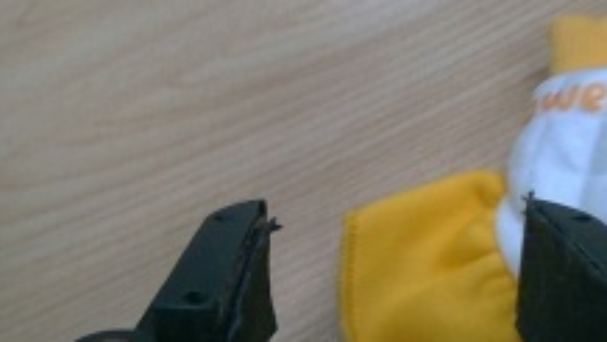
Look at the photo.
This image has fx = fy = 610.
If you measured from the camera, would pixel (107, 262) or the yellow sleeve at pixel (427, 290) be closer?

yellow sleeve at pixel (427, 290)

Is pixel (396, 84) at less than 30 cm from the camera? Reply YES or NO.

YES.

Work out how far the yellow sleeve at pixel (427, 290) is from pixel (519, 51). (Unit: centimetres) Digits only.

8.6

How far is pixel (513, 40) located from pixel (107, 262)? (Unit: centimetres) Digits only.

11.7

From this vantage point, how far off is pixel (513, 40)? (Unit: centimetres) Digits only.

15.9

